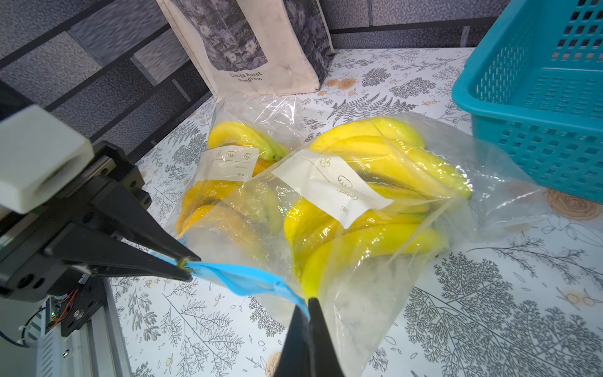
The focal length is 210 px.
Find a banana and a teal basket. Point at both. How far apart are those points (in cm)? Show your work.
Banana: at (392, 128), depth ≈ 23.0 cm
Teal basket: at (528, 87), depth ≈ 30.0 cm
Gap across the image ≈ 23.6 cm
Depth gap = 30.0 - 23.0 = 7.0 cm
Distance = sqrt(gap across the image^2 + depth gap^2) = sqrt(23.6^2 + 7.0^2) = 24.6 cm
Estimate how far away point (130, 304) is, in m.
0.33
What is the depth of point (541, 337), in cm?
16.8
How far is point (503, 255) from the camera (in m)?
0.21
